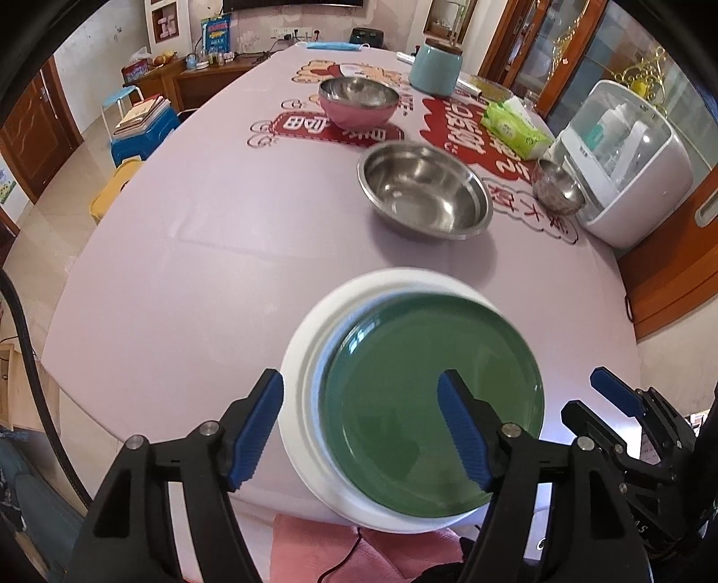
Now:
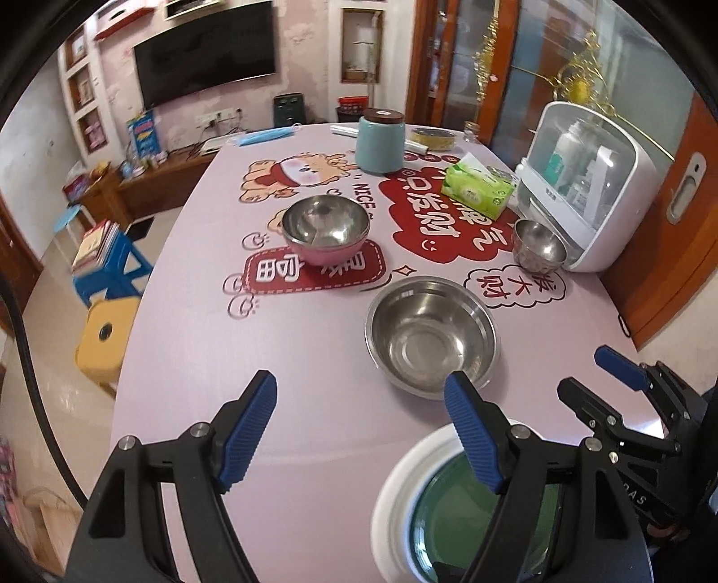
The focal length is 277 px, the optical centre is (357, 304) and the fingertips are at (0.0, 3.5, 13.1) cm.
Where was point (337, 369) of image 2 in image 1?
[324, 195]
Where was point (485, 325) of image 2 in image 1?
[479, 195]
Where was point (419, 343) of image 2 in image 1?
[412, 203]
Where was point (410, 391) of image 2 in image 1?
[386, 217]
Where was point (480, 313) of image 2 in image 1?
[475, 184]
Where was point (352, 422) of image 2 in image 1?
[318, 237]
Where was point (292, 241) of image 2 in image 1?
[323, 97]
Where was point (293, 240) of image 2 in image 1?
[324, 95]
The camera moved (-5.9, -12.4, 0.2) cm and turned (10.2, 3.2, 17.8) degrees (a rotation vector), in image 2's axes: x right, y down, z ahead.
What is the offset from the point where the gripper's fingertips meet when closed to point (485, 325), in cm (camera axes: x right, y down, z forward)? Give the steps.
Same point in image 1: (479, 195)
Lens distortion: too large to triangulate
Depth by eye ≈ 29.7 cm
Right of the camera ≈ 14.9 cm
Down from the camera ≈ 2.5 cm
From the fingertips = (right, down, depth) - fingertips = (14.9, 2.5, 29.7) - (0.0, 3.5, 13.1) = (14.9, -1.0, 16.6) cm
Would the fingertips close on that exact spot? no
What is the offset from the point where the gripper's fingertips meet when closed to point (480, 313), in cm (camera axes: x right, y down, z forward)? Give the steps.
Same point in image 1: (475, 184)
Lens distortion: too large to triangulate
Depth by eye ≈ 30.3 cm
Right of the camera ≈ 14.5 cm
Down from the camera ≈ 1.1 cm
From the fingertips = (right, down, depth) - fingertips = (14.5, 1.1, 30.3) - (0.0, 3.5, 13.1) = (14.5, -2.4, 17.2) cm
Would the fingertips close on that exact spot? no
